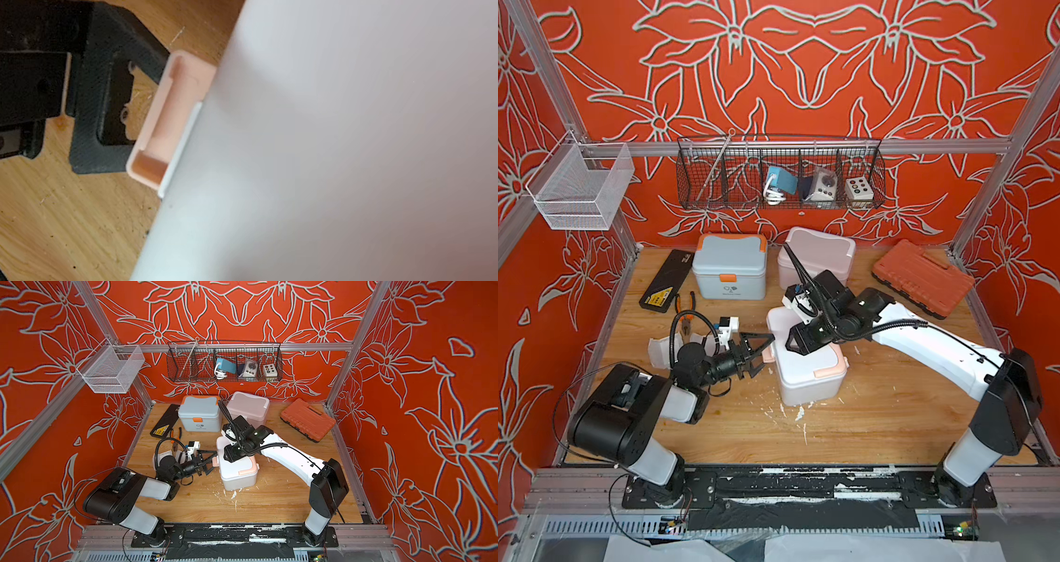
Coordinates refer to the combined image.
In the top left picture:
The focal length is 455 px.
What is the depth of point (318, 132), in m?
0.102
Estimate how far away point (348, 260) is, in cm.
9.9
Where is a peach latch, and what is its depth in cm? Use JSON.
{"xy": [169, 117], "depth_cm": 14.7}
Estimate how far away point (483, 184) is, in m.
0.090
